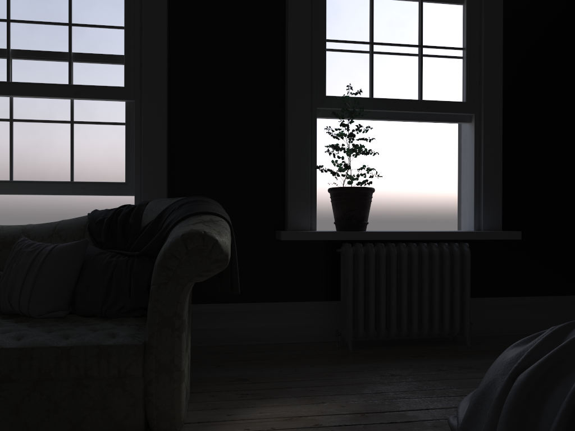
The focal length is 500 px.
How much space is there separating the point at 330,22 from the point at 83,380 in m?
3.21

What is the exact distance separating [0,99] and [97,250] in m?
1.64

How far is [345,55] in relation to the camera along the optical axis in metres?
4.05

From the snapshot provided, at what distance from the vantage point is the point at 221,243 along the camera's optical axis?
7.62 ft

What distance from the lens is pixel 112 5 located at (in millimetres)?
3765

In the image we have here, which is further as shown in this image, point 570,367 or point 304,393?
point 304,393

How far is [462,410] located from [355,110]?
2.47 metres

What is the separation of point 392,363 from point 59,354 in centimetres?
218

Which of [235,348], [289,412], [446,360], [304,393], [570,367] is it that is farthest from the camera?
[235,348]

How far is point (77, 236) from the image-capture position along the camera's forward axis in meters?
3.16

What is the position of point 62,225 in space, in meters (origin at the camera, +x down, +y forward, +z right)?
(0.00, 3.23, -1.46)

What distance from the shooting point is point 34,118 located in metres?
3.73

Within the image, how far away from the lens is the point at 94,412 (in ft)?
7.28

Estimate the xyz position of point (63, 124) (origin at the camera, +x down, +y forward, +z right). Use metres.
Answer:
(-0.77, 3.76, -1.70)

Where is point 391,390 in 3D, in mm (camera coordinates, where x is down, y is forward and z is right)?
(965, 2911, 609)

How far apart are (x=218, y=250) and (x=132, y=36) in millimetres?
2294

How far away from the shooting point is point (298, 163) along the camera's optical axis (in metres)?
3.94

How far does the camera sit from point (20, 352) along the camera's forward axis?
7.24 ft

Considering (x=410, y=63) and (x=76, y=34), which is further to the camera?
(x=410, y=63)

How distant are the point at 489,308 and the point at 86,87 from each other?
3754 millimetres

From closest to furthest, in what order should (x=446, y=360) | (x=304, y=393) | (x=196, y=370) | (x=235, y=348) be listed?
1. (x=304, y=393)
2. (x=196, y=370)
3. (x=446, y=360)
4. (x=235, y=348)

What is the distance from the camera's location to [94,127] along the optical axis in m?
3.80

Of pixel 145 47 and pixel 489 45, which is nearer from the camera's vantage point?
pixel 145 47
